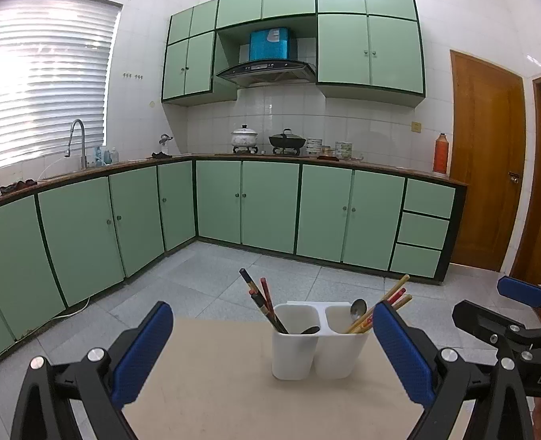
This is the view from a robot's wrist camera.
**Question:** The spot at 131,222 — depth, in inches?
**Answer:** Around 56.0 inches.

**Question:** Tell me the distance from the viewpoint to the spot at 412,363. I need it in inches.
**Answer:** Around 2.6 inches.

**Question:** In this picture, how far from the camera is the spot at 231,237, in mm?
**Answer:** Around 2065 millimetres.

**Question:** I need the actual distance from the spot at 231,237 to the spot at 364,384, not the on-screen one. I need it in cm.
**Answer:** Around 181.5 centimetres.

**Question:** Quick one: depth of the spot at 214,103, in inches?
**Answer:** Around 93.7 inches.

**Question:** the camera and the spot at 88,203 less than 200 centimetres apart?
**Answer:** Yep.

